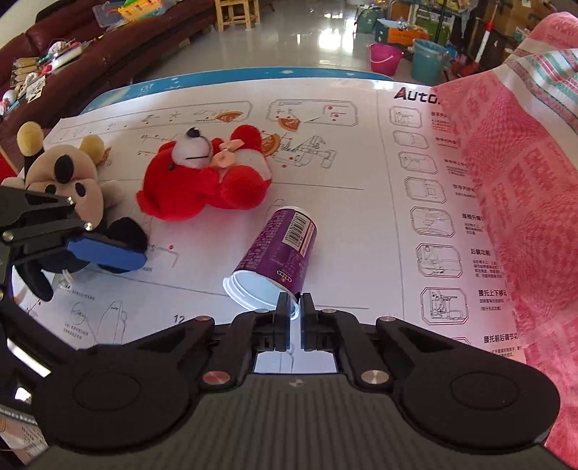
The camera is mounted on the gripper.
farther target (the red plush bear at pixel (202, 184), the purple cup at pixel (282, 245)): The red plush bear
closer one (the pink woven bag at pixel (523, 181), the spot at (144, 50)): The pink woven bag at pixel (523, 181)
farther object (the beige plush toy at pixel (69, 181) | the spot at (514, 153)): The beige plush toy at pixel (69, 181)
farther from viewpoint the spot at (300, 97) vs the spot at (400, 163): The spot at (300, 97)
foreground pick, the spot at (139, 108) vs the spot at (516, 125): The spot at (516, 125)
